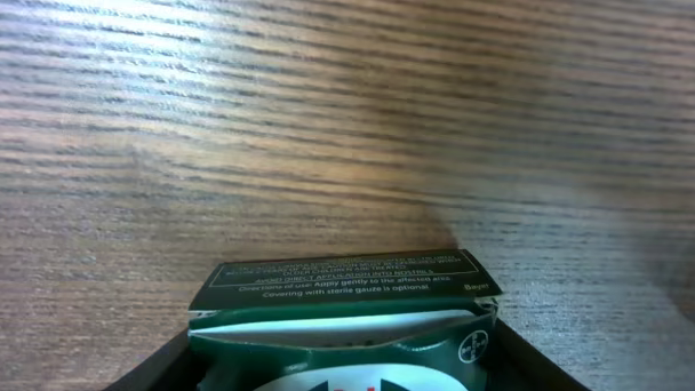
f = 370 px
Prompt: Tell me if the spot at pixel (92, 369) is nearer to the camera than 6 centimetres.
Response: No

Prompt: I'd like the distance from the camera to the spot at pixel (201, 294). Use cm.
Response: 7.9 centimetres

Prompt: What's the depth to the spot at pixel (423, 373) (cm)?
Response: 7.1 centimetres

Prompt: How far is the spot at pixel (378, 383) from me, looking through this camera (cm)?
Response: 7.0 centimetres

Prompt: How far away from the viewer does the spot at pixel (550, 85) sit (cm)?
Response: 8.5 centimetres

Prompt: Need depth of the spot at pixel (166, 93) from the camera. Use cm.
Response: 8.0 centimetres

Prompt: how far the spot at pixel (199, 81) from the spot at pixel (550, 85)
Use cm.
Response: 7.9 centimetres

